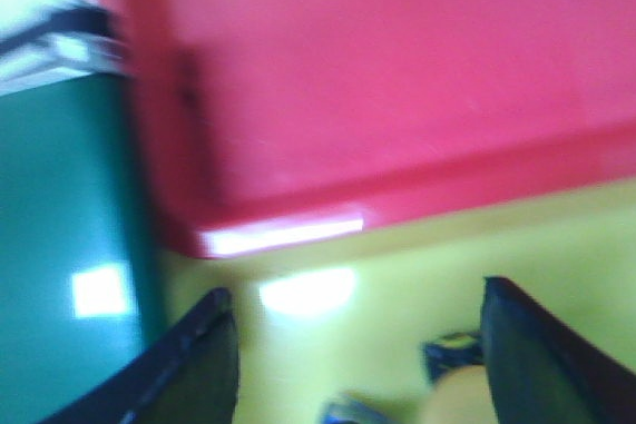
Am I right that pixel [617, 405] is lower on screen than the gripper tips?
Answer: Yes.
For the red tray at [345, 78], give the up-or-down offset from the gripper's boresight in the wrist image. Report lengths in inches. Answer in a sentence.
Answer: In the gripper's frame, the red tray sits relative to its pointing line, up or down, at 0.9 inches up.
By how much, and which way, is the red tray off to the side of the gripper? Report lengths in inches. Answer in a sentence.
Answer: The lateral shift required before the jaws line up with the red tray is 0.3 inches left.
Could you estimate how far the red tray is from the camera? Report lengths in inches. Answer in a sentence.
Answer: Along the camera's viewing axis, the red tray is 10.2 inches out.
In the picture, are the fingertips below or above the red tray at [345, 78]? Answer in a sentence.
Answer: In the picture, the fingertips are below the red tray at [345, 78].
